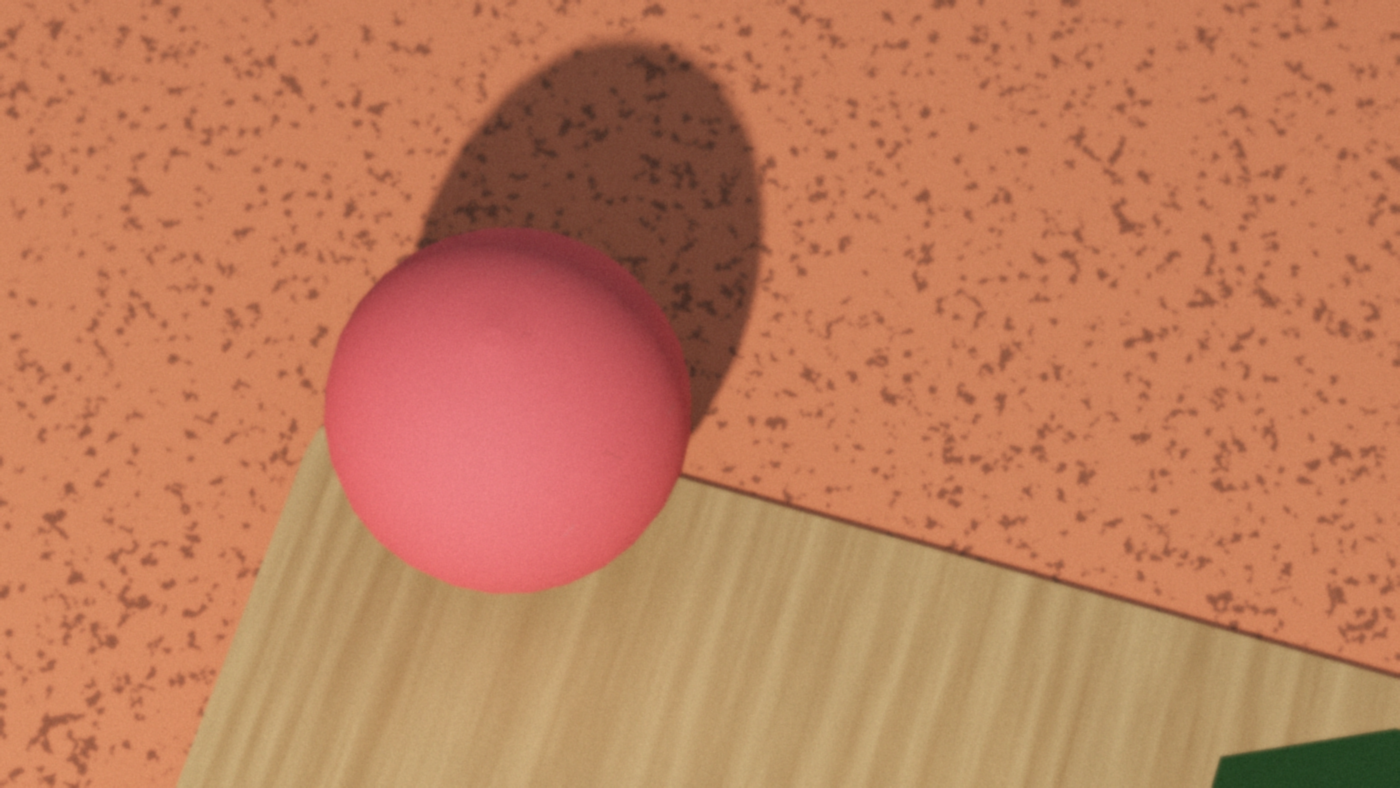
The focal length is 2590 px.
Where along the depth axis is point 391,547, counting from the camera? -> about 394 mm
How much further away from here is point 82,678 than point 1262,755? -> about 218 mm
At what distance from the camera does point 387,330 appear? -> about 382 mm
